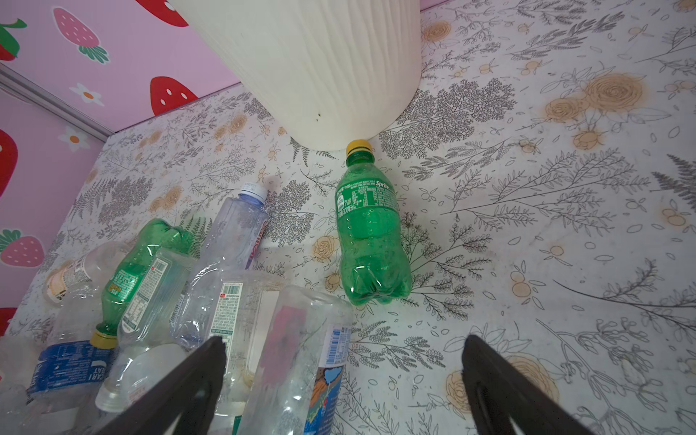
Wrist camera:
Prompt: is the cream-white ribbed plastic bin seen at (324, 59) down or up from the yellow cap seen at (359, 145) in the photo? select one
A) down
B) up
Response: B

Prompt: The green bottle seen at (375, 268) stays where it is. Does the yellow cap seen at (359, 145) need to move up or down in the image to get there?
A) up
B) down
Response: B

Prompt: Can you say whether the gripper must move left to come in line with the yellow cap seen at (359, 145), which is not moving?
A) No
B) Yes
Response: A

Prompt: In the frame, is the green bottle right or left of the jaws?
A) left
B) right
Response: B

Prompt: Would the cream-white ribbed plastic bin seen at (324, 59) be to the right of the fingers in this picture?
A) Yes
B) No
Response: B

